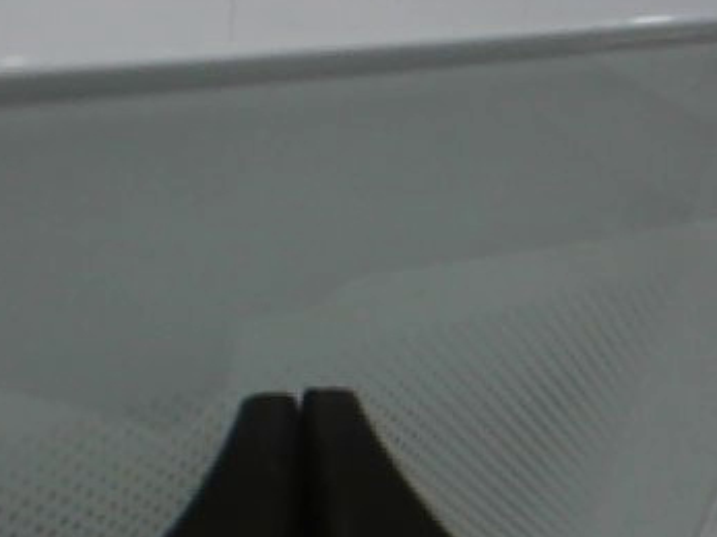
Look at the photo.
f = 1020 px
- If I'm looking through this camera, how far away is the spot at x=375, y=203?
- About 4.9 inches.
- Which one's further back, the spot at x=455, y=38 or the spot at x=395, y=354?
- The spot at x=395, y=354 sits farther back.
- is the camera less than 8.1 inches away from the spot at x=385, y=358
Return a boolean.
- true
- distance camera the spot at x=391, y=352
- Depth: 5.5 inches.
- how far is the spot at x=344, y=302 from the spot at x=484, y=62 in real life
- Just about 1.3 inches.
